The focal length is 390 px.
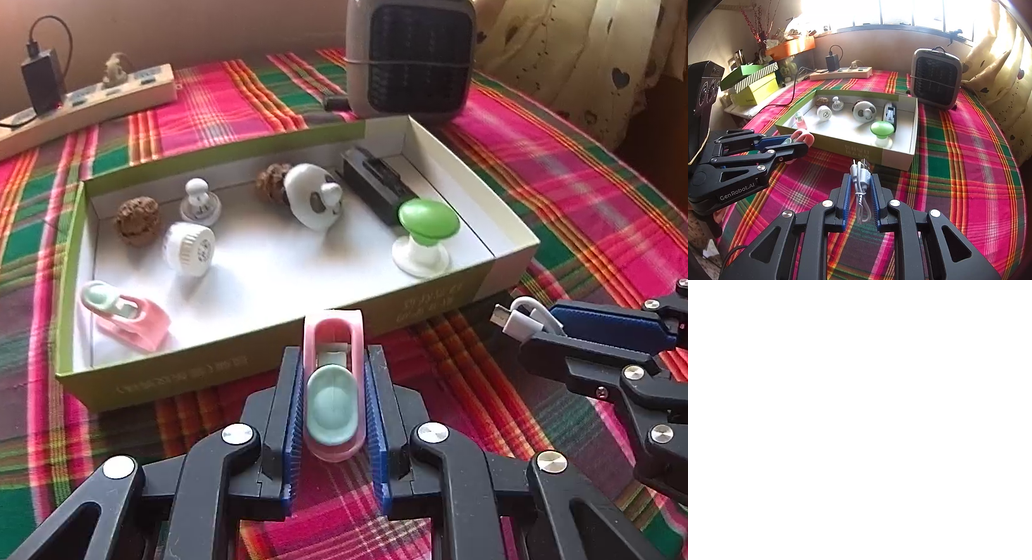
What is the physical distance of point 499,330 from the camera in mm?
195

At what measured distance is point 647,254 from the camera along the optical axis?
0.25 m

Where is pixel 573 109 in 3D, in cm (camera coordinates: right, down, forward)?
(53.2, -37.9, 72.0)

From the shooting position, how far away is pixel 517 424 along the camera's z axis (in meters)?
0.16

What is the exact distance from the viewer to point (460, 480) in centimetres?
6.6

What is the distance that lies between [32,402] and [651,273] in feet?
1.34

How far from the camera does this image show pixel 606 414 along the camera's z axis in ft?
0.53

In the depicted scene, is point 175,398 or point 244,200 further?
point 244,200

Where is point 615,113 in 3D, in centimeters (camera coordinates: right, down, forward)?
(64.3, -37.8, 69.0)

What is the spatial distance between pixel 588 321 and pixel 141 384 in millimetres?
183

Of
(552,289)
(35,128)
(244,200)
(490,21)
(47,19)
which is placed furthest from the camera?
(490,21)

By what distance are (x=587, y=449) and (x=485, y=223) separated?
0.14m

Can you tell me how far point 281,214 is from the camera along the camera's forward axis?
9.45 inches

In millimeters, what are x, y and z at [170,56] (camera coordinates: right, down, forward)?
(-255, -325, 464)

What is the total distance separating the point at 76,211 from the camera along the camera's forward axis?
0.599 ft

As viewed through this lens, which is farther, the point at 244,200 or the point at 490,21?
the point at 490,21

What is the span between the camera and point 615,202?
0.29 meters

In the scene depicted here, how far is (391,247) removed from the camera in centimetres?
22.8

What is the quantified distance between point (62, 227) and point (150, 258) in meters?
0.09

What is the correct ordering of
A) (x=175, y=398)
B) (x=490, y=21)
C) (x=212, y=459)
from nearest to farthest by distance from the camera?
(x=212, y=459) < (x=175, y=398) < (x=490, y=21)

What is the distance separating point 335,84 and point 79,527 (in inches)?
17.59

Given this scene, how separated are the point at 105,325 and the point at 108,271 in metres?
0.04

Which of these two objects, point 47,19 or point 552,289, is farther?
point 47,19
